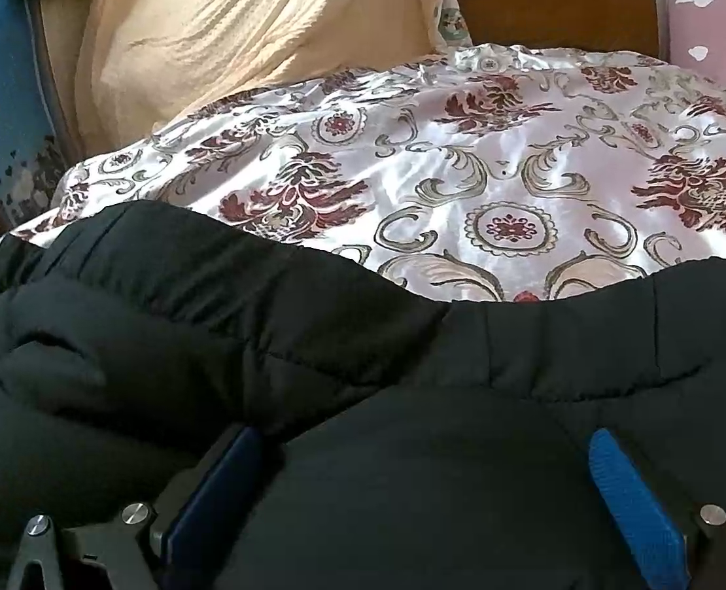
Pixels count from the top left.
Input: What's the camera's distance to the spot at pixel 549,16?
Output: about 0.976 m
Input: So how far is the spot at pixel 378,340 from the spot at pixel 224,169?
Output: about 0.372 m
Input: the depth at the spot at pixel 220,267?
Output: about 0.136 m
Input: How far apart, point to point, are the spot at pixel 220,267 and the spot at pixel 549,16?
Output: about 1.383 m
